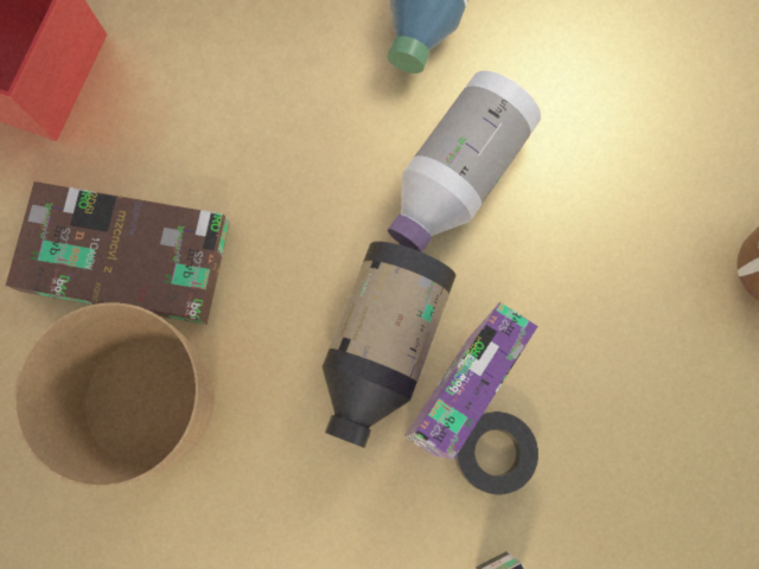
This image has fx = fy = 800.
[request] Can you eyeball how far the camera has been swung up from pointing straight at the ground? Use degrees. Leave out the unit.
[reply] 11
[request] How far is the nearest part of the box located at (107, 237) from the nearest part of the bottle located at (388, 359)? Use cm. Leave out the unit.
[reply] 9.5
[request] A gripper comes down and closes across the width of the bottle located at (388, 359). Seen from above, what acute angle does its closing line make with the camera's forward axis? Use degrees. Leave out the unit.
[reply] 69
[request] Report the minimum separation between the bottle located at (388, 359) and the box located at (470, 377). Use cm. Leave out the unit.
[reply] 1.0
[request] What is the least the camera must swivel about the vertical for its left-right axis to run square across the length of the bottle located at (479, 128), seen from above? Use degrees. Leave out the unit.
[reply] 33
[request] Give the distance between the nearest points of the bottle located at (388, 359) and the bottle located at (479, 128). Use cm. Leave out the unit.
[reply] 0.8
